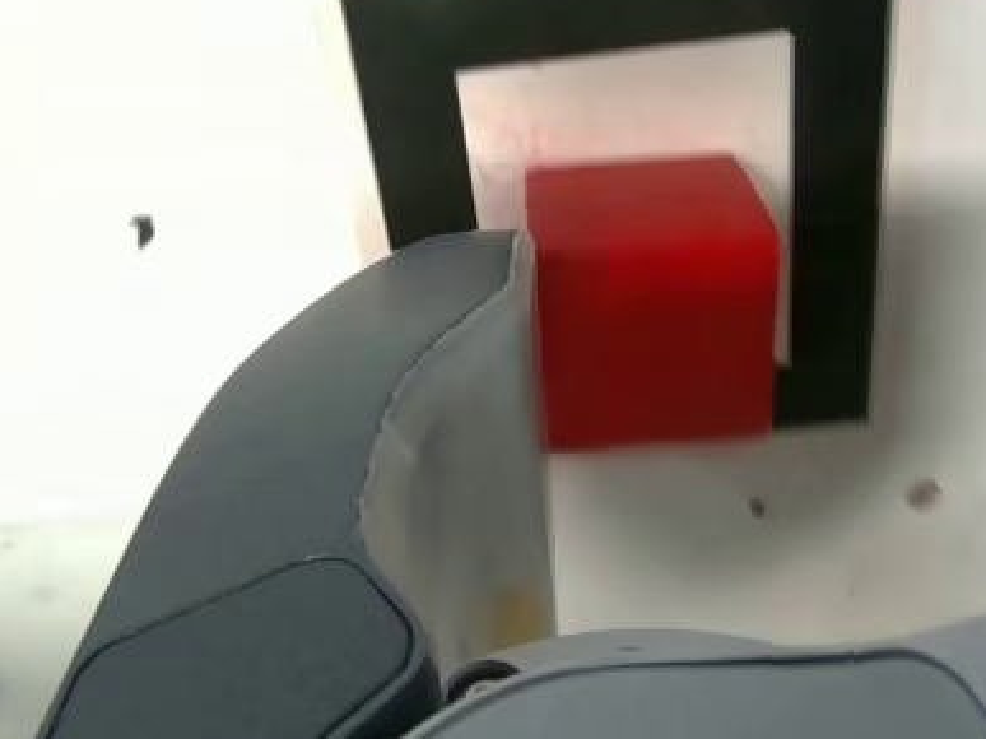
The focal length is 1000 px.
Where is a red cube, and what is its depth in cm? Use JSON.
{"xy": [661, 253], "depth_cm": 15.5}
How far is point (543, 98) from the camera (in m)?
0.18
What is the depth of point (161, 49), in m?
0.18
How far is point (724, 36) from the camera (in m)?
0.18
